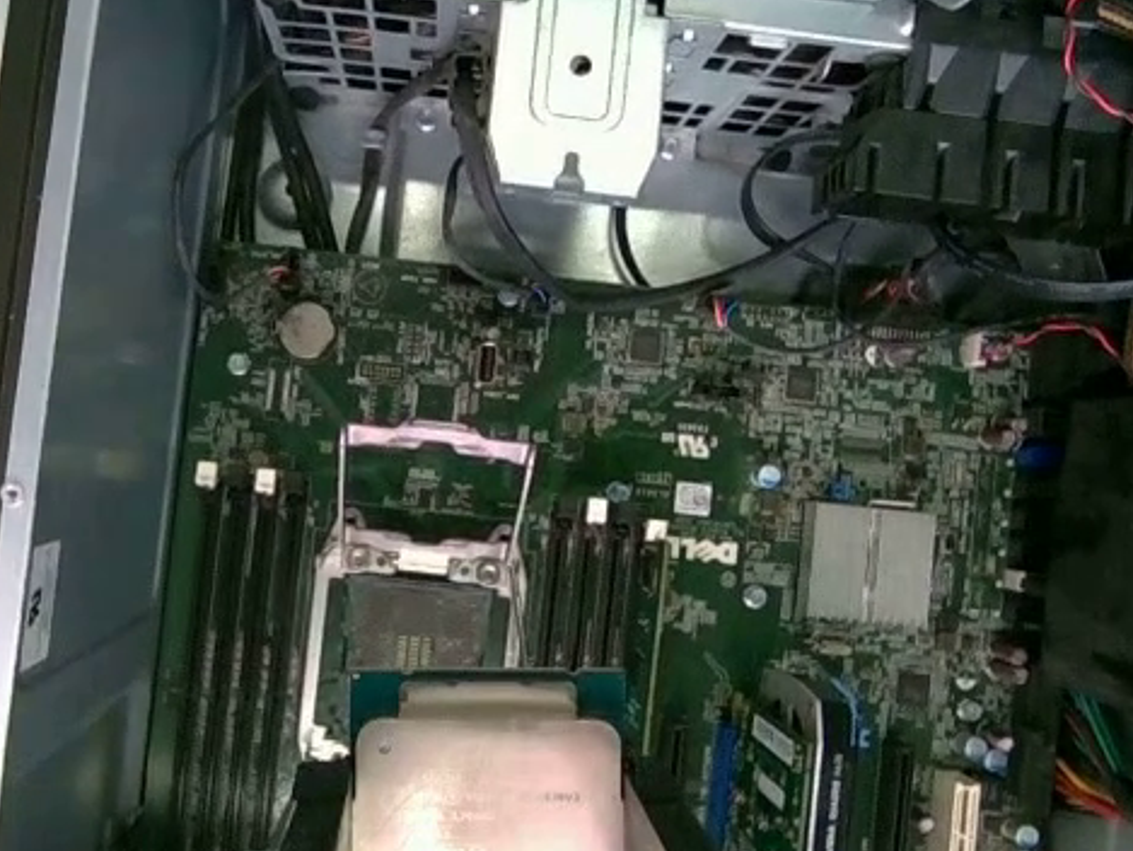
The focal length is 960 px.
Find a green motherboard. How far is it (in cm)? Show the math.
Location: (762, 530)
Edges: (173, 562), (1003, 599)
Apparent size = √((1003 − 173)² + (599 − 562)²) = 831 px
Actual size ≈ 30.2 cm
Distance from the camera = focal length × actual size ÷ apparent size = 960 × 30.2 ÷ 831 = 34.9 cm
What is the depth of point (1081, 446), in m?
0.316
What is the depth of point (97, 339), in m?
0.239
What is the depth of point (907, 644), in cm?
34.6
